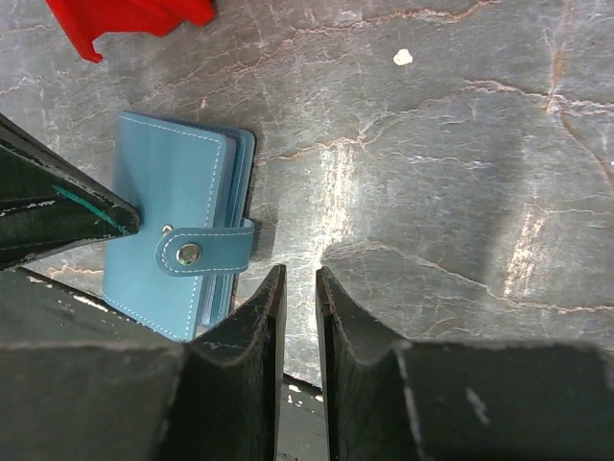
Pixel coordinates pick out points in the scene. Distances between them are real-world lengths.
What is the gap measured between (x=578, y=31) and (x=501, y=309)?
10.1cm

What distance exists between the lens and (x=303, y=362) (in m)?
0.181

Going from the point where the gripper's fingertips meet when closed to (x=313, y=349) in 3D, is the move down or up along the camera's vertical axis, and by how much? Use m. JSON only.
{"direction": "down", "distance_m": 0.038}

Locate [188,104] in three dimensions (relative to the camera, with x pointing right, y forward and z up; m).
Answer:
(-0.060, 0.193, 0.066)

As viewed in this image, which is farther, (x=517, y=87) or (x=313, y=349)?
(x=313, y=349)

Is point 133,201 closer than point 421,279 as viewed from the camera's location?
No

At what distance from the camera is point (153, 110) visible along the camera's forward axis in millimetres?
202

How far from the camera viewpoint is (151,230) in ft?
0.614

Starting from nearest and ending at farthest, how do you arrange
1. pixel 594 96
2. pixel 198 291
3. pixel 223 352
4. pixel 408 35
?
pixel 223 352, pixel 594 96, pixel 408 35, pixel 198 291

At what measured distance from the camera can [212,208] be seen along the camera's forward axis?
16.9cm

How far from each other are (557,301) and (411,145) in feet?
0.260

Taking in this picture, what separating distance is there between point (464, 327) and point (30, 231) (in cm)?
18.2

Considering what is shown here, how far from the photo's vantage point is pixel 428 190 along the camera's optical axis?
5.91 inches

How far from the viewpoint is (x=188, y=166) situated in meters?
0.173

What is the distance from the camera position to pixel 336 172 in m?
0.165

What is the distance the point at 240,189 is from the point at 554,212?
0.127 metres

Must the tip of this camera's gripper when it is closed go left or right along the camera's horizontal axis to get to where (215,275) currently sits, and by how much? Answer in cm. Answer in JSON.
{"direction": "left", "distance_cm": 3.7}

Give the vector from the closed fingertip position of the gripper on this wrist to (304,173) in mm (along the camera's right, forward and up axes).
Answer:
(2, 21, 44)

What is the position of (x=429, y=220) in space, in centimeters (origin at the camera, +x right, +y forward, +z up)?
(5.0, 15.1, 0.5)

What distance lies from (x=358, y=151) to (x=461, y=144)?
4.1 cm

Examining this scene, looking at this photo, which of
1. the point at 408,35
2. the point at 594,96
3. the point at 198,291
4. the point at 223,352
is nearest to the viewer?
the point at 223,352

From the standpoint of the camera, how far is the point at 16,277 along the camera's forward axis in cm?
26.8

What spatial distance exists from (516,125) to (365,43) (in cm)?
6.8

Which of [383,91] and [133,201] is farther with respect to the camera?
[133,201]

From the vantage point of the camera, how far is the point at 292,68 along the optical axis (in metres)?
0.168

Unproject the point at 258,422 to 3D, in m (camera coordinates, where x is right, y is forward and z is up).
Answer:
(-0.008, 0.061, -0.031)

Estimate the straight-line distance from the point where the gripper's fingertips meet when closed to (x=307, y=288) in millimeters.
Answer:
29
